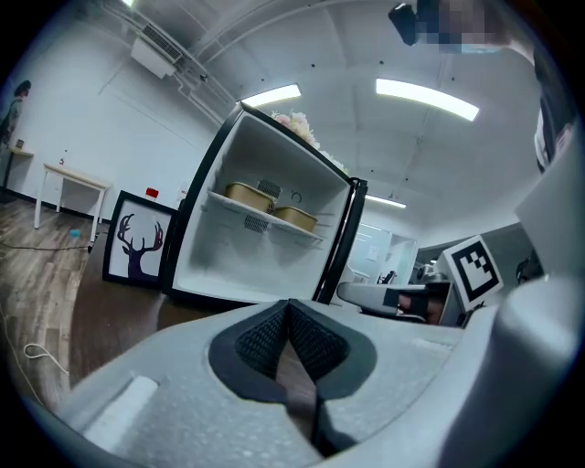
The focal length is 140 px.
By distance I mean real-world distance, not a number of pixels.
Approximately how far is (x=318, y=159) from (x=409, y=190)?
5.462 metres

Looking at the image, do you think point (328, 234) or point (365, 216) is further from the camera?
point (365, 216)

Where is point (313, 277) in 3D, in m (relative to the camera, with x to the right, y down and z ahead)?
(0.077, 0.150, 0.437)

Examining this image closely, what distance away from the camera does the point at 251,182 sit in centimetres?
48.7

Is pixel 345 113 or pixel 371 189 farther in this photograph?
pixel 371 189

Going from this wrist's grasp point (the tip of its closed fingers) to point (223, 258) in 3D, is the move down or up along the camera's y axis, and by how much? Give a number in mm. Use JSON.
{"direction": "down", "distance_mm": 41}

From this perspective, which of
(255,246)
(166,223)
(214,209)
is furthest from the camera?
(255,246)

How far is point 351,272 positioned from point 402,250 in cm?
568.0

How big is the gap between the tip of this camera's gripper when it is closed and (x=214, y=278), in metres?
0.329

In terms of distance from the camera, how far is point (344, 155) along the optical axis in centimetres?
362.2

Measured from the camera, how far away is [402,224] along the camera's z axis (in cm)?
406.0

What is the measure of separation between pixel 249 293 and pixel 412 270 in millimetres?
5710

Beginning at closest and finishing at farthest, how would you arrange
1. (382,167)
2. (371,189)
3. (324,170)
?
1. (324,170)
2. (382,167)
3. (371,189)

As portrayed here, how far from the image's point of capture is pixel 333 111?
2412mm

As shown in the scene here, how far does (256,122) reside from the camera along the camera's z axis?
0.275m

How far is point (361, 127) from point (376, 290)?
379.1cm

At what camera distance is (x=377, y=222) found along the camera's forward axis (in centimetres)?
437.2

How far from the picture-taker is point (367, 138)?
2.741 metres

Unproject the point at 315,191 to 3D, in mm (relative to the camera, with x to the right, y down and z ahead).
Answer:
(104, -160, 531)

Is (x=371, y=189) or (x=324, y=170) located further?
(x=371, y=189)

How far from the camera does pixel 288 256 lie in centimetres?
56.8

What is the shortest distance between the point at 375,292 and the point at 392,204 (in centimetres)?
532.3

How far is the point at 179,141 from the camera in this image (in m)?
2.197

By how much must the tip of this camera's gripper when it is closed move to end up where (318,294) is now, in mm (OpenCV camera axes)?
(86, 150, 307)

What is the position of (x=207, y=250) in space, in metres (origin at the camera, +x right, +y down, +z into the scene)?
(-0.280, 0.066, 0.433)

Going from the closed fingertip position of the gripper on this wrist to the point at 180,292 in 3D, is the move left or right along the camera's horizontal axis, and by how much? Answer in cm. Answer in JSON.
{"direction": "left", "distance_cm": 24.2}

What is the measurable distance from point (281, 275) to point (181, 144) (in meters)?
3.560
